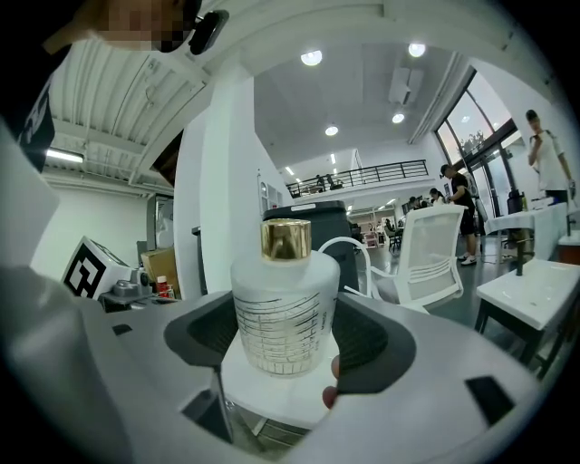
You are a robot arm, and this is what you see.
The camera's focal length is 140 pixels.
Q1. Tell me which of the point at (219, 325) and the point at (366, 188) is more distant from the lens.
A1. the point at (366, 188)

Q2. The point at (233, 181) is how far from the point at (201, 131), in feet?
A2. 5.2 ft

Q3. Tell me how far into the scene the point at (386, 187) sits, measured from the camera. Give it in feet.
A3. 15.4 ft

Q4. In the actual world, the point at (359, 126) is how far from the point at (219, 325), in feet?
A4. 20.5 ft

Q5. Where along the depth axis is the point at (233, 181), counting from the camera, in feet?
A5. 1.9 ft

Q6. Depth check: which is nearer the camera, the point at (359, 126) or the point at (201, 131)?
A6. the point at (201, 131)

Q7. What is the depth value of the point at (391, 245), in feet?
A7. 13.8 ft

